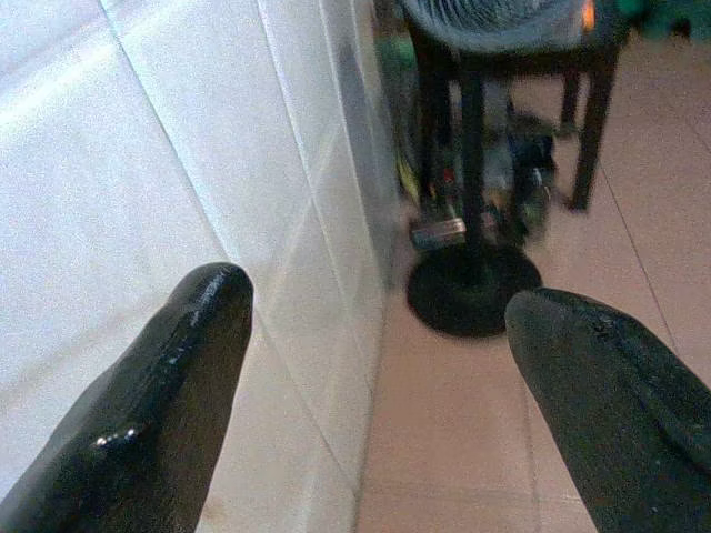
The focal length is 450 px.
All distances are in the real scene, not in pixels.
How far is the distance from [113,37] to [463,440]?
758mm

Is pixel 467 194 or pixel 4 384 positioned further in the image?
pixel 467 194

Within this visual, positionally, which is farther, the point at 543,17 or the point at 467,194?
the point at 467,194

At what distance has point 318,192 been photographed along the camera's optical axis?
0.545m

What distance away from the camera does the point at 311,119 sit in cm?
52.5

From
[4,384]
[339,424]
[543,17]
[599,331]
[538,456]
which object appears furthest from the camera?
[538,456]

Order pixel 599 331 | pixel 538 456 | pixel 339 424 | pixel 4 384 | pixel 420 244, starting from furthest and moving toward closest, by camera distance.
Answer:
pixel 420 244
pixel 538 456
pixel 339 424
pixel 4 384
pixel 599 331

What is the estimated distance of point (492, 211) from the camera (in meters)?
1.036

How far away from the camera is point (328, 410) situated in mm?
585

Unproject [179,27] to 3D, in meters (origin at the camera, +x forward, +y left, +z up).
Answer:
(0.285, 0.115, 0.152)

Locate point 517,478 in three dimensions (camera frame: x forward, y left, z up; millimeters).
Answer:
(733, -256, -346)

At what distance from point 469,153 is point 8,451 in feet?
2.349

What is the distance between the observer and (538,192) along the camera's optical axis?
0.959 meters

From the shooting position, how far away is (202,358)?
0.071m

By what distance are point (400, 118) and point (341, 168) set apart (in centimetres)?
46.8

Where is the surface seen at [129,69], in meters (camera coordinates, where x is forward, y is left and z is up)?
(0.245, 0.126, 0.107)

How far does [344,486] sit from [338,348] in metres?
0.216

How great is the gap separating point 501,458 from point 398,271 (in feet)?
1.494

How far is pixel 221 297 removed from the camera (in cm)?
8.5

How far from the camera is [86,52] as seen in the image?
0.218 metres

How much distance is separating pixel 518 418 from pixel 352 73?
645 millimetres

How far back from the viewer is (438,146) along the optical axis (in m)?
1.001

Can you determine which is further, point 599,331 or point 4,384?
point 4,384
